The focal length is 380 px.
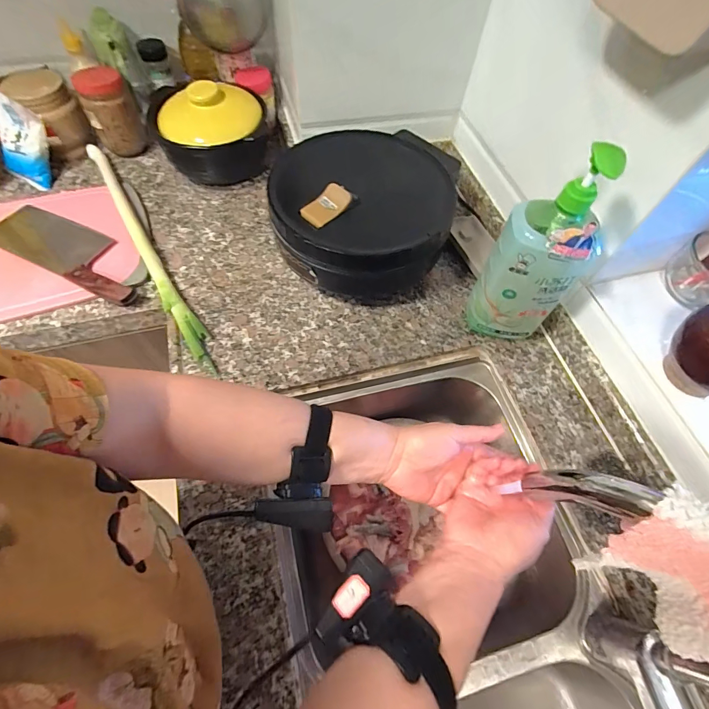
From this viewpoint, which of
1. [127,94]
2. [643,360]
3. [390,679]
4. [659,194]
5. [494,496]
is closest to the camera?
[390,679]

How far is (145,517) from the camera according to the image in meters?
0.26

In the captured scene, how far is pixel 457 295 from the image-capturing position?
65.2 centimetres

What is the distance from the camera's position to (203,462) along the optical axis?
30.1 centimetres

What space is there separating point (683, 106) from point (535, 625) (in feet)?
2.02

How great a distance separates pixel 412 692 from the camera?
0.785 feet

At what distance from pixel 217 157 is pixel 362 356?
0.46m

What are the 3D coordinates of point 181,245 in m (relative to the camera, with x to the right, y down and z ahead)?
(-0.309, -0.195, 0.673)

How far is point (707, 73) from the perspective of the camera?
359mm

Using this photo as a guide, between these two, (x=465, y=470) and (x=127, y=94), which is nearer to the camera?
(x=465, y=470)

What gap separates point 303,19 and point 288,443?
63.7 centimetres

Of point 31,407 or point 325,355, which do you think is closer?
point 31,407

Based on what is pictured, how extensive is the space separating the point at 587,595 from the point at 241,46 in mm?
1076

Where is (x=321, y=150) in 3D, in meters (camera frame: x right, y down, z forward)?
(-0.057, -0.353, 0.650)

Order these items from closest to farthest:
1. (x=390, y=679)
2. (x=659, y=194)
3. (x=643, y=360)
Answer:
(x=390, y=679)
(x=659, y=194)
(x=643, y=360)

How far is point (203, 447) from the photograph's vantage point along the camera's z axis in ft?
0.96

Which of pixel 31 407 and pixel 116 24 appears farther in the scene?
pixel 116 24

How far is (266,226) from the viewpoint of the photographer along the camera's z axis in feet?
2.32

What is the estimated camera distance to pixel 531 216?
17.75 inches

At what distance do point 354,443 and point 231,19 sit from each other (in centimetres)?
82.4

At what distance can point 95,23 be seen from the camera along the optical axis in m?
0.71

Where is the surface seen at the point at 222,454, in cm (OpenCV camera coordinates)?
(-10.6, 8.0, 30.1)

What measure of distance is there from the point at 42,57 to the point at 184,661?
1097 mm
